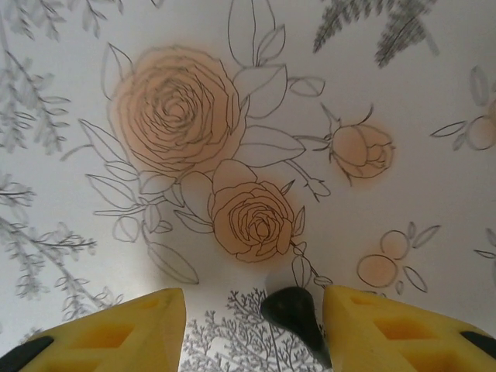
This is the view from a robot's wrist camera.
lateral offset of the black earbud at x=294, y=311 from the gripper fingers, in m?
right: 0.012
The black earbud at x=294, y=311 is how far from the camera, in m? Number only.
0.091
